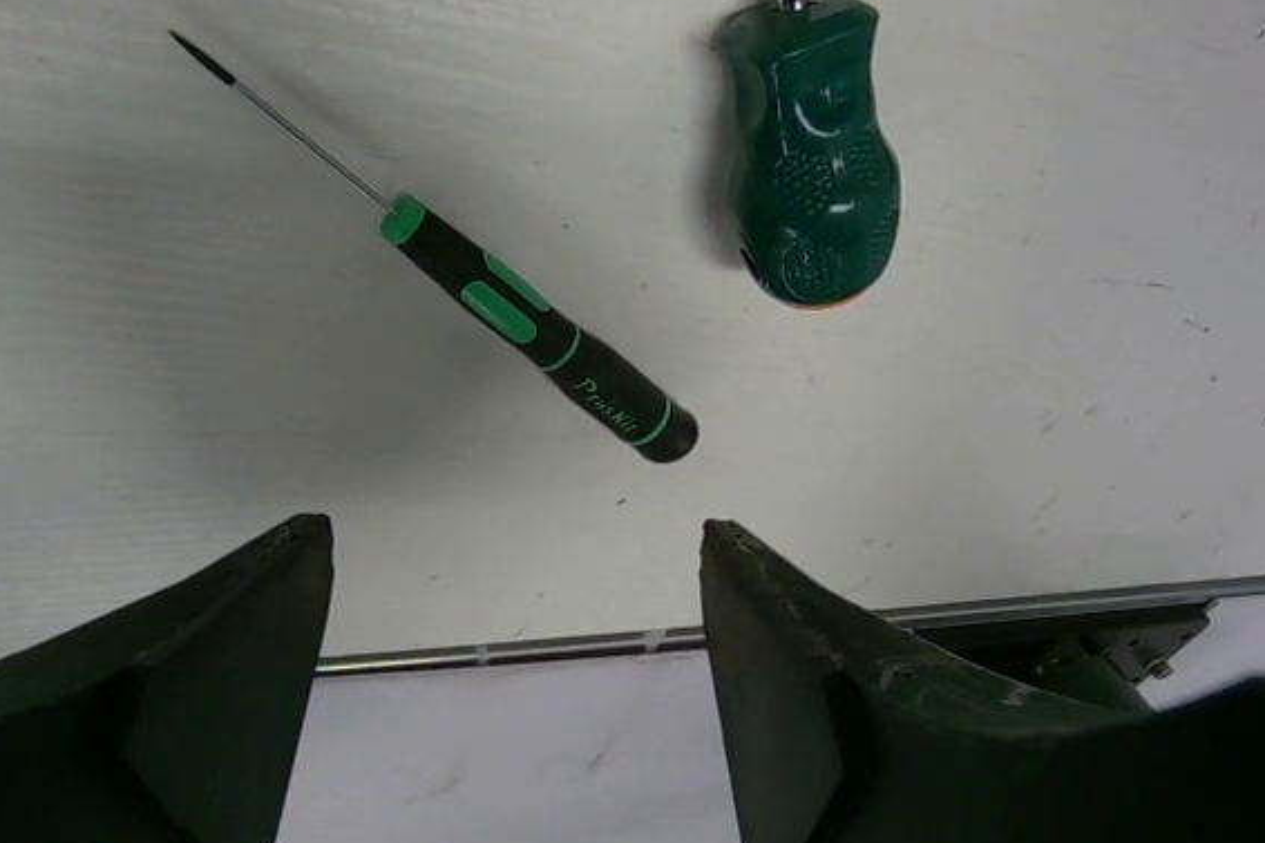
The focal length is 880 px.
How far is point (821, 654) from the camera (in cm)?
8.8
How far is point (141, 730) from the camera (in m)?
0.083
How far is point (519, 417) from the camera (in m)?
0.227
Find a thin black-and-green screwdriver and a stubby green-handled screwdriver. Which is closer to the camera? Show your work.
Thin black-and-green screwdriver: at (519, 320), depth ≈ 19.1 cm
Stubby green-handled screwdriver: at (812, 148), depth ≈ 16.5 cm
Comparison: 16.5 < 19.1
Closer: stubby green-handled screwdriver
